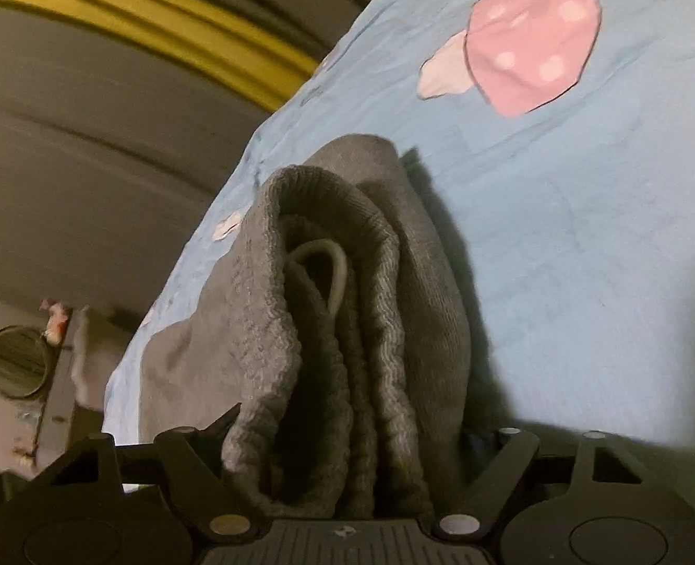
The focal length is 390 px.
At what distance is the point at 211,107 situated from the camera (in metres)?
1.066

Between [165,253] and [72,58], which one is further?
[165,253]

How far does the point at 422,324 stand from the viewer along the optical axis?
124 mm

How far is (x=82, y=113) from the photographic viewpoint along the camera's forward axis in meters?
0.992

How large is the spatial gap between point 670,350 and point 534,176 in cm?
9.2

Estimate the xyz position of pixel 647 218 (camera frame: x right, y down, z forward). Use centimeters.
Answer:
(9.9, -2.4, 10.0)

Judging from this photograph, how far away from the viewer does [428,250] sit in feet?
0.452

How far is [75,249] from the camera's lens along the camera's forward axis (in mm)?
1398

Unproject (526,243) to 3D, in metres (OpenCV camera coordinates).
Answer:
(0.070, -0.016, 0.141)

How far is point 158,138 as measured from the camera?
1122 mm

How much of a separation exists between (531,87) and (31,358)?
2.483m

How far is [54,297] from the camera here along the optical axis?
1.601 meters

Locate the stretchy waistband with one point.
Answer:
(287,289)

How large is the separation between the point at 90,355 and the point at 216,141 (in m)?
1.057

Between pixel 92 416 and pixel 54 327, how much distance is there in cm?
60.0

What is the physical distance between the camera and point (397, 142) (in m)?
0.238

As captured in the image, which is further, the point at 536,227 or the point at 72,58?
the point at 72,58
